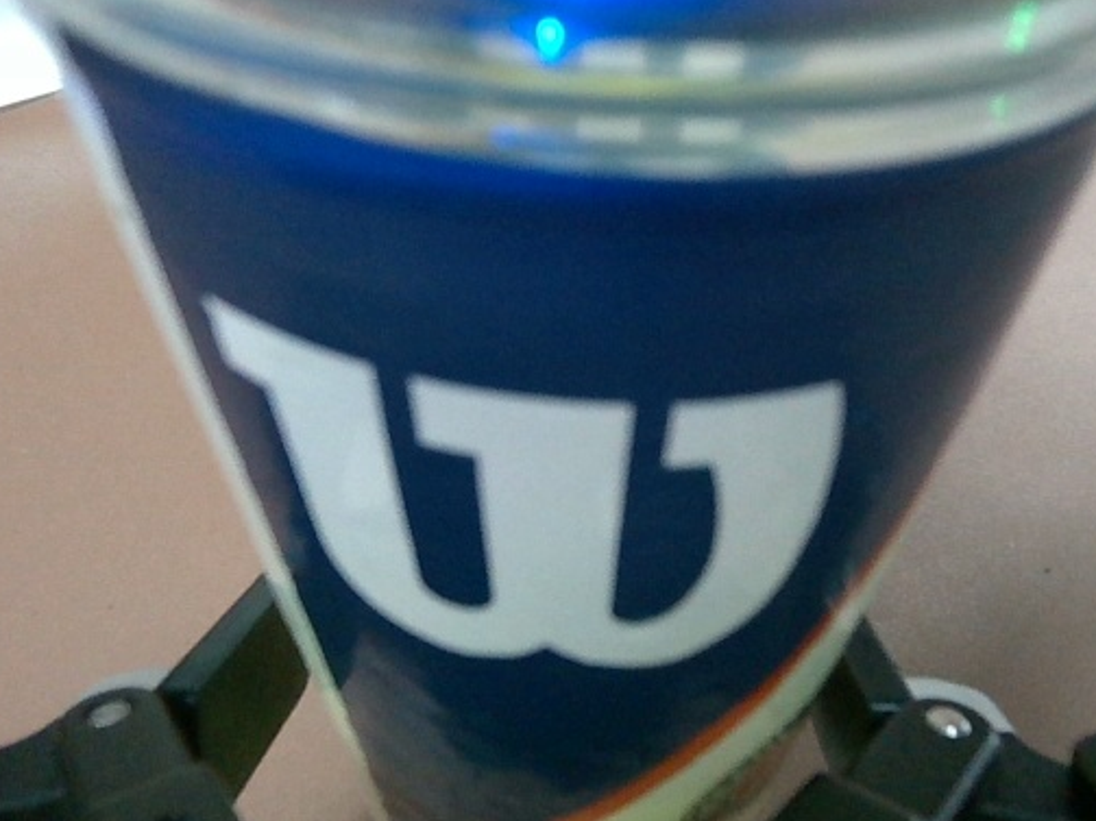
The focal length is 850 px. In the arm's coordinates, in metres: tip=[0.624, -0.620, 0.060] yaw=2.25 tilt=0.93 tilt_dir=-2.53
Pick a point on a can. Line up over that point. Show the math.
Can: at (558, 301)
Going straight down, the gripper lands at: (557, 629)
Gap right in the picture ~ -0.002 m
Gap up in the picture ~ 0.029 m
Picture right, in the arm's axes = (cos(yaw), sin(yaw)) = (cos(2.25), sin(2.25)) = (-0.628, 0.778)
Picture up, in the arm's axes = (-sin(yaw), cos(yaw)) = (-0.778, -0.628)
Move = gap right * picture right + gap up * picture up = -0.002 * (-0.628, 0.778) + 0.029 * (-0.778, -0.628) = (-0.021, -0.020) m
Goal = tip + move = (0.624, -0.620) + (-0.021, -0.020) = (0.603, -0.640) m
Length of the move = sqrt((-0.021)**2 + (-0.020)**2) = 0.029 m
Lined up before the move (within 0.02 m)? 0.029 >= 0.02, so no
